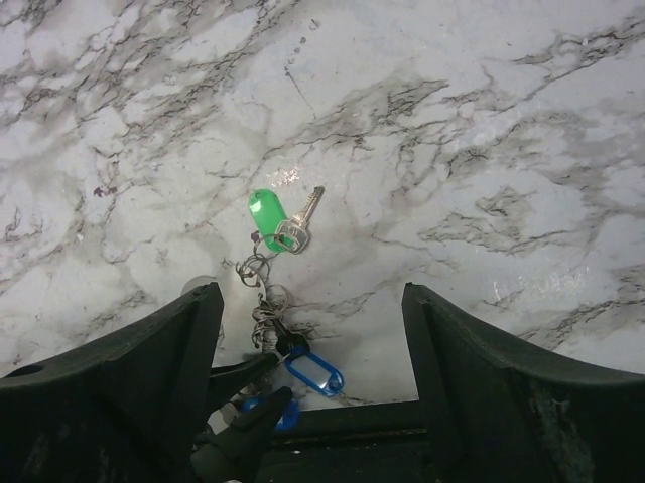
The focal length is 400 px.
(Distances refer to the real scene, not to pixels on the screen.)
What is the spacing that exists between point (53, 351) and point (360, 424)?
0.968ft

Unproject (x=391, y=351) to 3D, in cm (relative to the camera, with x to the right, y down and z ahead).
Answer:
(4.7, 7.6, 28.0)

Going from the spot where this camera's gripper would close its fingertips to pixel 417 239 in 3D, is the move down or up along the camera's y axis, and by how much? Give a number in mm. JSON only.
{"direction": "up", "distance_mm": 22}

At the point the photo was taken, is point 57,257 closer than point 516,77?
No

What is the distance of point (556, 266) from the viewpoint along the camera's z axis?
0.246 meters

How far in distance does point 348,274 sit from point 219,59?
18.7 cm

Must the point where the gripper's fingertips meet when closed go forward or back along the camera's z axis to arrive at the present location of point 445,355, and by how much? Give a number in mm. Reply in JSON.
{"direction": "back", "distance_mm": 50}

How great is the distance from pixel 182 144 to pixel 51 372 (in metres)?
0.266

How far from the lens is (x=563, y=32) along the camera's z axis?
0.762 feet

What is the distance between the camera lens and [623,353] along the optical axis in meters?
0.241

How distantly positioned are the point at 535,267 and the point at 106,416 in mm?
249

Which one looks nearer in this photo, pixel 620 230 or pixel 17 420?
pixel 17 420

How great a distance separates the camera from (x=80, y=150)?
0.338 metres

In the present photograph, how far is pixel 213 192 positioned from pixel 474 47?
20.8 cm

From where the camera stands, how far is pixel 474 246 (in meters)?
0.258

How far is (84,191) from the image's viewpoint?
342 millimetres

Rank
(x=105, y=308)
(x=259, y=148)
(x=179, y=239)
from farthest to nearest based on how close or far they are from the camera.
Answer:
(x=105, y=308), (x=179, y=239), (x=259, y=148)

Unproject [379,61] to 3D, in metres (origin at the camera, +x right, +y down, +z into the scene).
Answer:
(0.036, -0.122, 0.263)

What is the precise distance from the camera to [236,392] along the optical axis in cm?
24.0

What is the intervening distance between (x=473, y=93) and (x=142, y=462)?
0.838 feet

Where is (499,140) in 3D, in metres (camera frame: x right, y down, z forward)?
(0.110, -0.066, 0.248)

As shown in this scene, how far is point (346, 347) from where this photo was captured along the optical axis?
0.290 meters

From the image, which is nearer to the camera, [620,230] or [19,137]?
[620,230]

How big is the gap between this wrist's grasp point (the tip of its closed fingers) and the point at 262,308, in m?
0.163

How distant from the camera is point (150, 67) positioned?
311 millimetres

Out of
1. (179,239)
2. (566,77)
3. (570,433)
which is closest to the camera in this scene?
(570,433)

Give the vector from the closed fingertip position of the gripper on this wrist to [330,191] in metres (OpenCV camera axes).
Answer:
(0.009, -0.057, 0.132)
